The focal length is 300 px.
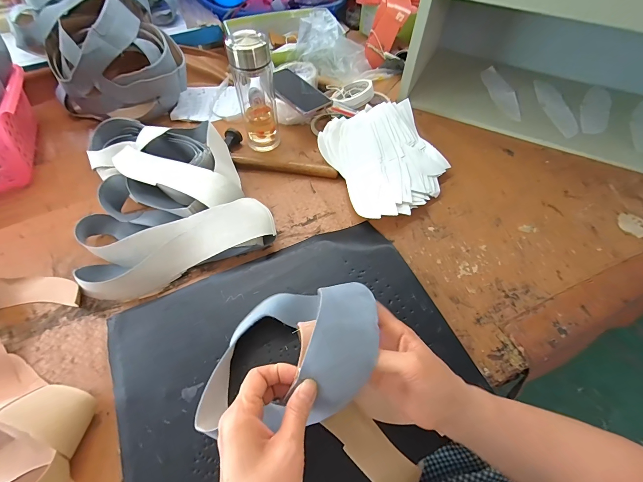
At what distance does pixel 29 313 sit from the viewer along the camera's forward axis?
1.399 ft

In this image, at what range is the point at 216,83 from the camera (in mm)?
776

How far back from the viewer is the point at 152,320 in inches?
15.94

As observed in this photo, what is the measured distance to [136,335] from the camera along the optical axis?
39.5cm

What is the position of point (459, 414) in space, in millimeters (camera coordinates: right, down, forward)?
(130, 163, 283)

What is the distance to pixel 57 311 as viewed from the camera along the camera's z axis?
16.92 inches

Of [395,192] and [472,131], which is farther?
[472,131]

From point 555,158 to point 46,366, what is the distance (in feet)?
3.020

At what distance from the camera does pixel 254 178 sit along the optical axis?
1.927 ft

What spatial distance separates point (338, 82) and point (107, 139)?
20.03 inches

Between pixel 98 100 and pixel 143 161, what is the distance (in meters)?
0.301

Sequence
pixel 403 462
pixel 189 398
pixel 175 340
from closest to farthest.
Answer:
pixel 403 462
pixel 189 398
pixel 175 340

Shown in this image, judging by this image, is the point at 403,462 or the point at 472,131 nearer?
the point at 403,462

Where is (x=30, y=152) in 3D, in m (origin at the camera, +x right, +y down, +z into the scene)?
(-0.571, -0.174, 0.591)

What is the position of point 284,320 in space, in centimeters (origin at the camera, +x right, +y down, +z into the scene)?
(-4.8, 10.1, 38.2)

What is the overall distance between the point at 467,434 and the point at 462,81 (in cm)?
85.5

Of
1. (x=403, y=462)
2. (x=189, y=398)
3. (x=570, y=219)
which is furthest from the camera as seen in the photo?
(x=570, y=219)

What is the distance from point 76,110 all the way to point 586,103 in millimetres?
1182

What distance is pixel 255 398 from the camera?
24.4 centimetres

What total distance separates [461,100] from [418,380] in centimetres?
82.0

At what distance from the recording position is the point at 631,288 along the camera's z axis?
0.451 meters

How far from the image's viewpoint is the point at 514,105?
27.45 inches

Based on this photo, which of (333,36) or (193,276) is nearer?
(193,276)
